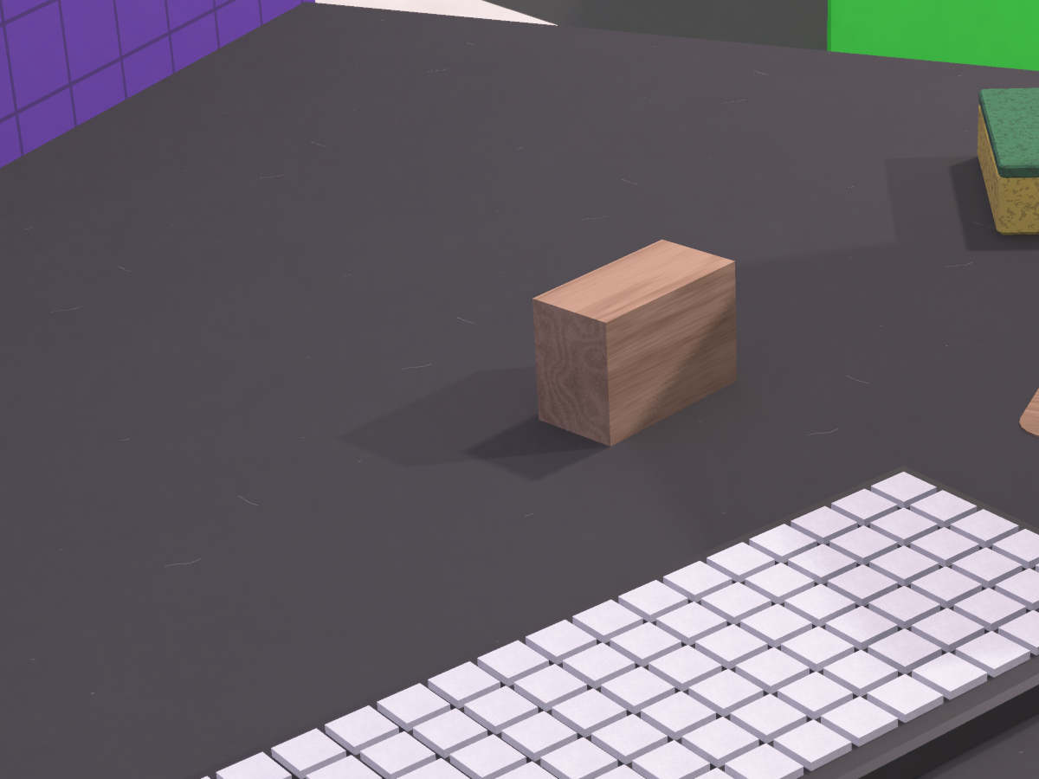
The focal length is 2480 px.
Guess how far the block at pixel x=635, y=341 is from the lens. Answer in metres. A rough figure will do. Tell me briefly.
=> Roughly 0.93 m from the viewpoint.
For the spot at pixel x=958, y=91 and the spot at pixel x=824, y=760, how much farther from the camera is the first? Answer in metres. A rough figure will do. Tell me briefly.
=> by 0.58 m
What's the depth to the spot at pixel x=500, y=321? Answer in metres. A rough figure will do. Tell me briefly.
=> Maybe 1.05 m.
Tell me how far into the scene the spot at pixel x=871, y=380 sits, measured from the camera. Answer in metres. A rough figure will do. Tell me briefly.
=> Maybe 0.98 m.
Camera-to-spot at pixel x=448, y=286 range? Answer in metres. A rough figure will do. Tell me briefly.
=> The camera is 1.09 m from the spot at pixel x=448, y=286.
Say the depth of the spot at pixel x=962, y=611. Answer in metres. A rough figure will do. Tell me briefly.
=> Close to 0.79 m.
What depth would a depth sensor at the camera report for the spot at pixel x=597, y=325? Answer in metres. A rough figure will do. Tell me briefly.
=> I'd say 0.92 m.
